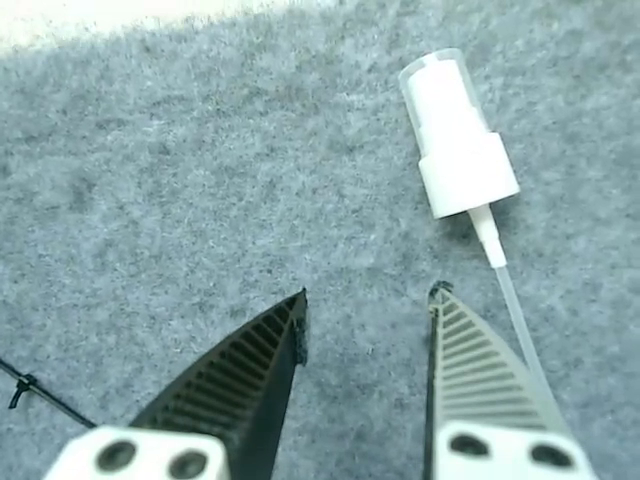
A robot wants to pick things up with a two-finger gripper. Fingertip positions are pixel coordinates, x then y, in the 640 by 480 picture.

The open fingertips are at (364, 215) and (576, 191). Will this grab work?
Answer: Yes

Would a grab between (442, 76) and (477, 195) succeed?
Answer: No

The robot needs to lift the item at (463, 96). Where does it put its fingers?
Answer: [[374, 165], [531, 110]]

